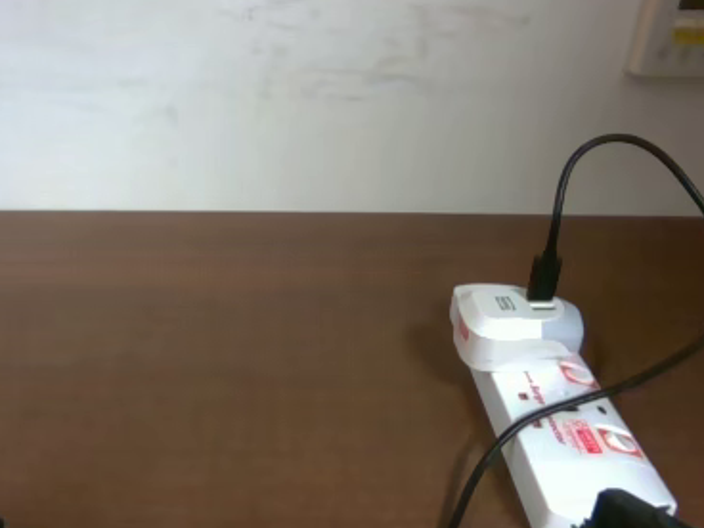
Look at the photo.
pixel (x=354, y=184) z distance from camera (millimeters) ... 622
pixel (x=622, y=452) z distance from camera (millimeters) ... 319
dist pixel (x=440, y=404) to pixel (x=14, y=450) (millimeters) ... 245
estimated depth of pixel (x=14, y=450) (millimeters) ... 317
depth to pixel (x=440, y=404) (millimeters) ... 380
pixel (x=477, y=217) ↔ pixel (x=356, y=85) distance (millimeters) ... 181
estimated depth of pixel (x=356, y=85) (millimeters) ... 579
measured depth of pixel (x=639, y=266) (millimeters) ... 568
